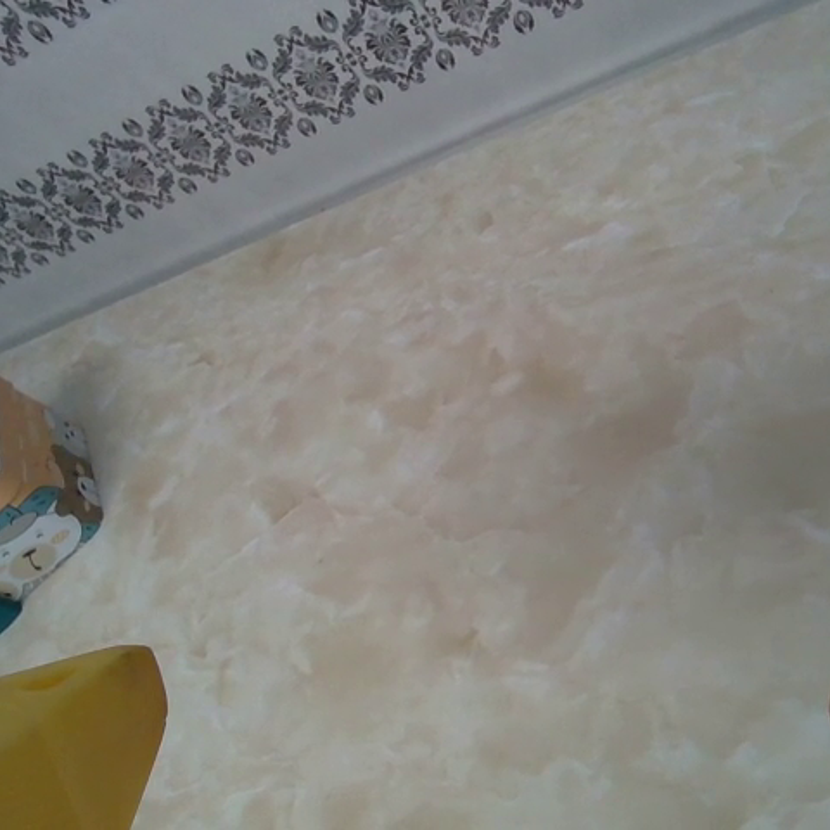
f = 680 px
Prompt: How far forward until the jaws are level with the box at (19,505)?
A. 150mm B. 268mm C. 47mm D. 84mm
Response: B

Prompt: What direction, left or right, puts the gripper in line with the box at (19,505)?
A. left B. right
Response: A

